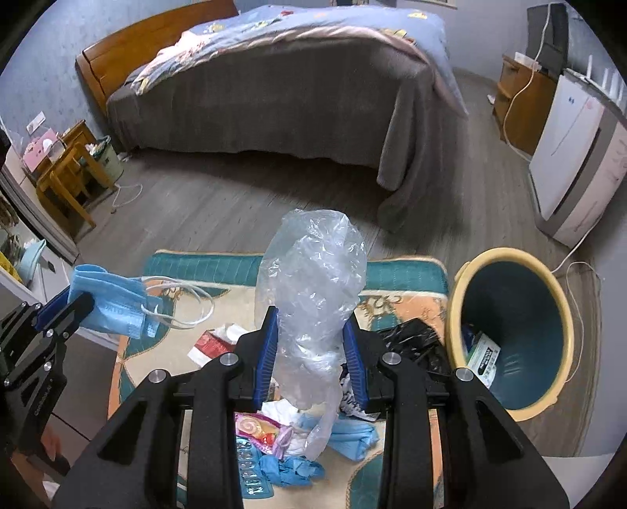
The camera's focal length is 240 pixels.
Q1. Pixel (262, 353) and pixel (315, 57): which of them is farther from the lens? Format: JSON
A1. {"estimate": "pixel (315, 57)"}

Q2. Could you check if pixel (381, 165) is closer to the camera than 1000 millimetres? Format: JSON
A2. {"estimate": true}

Q3. Depth reading at pixel (230, 141)? (Unit: millimetres) Format: JSON
A3. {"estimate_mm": 771}

Q4. Is the distance from the camera to pixel (284, 247) greater than the distance to pixel (225, 125)? Format: JSON
A4. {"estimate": false}

Q5. Estimate how far pixel (284, 247) lies from pixel (315, 57) in the physical scene. (Unit: millimetres) Format: JSON
A5. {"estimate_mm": 553}

Q6. What's the distance to pixel (502, 298) from the camera position? (Unit: millimetres) Format: JSON
A6. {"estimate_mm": 333}

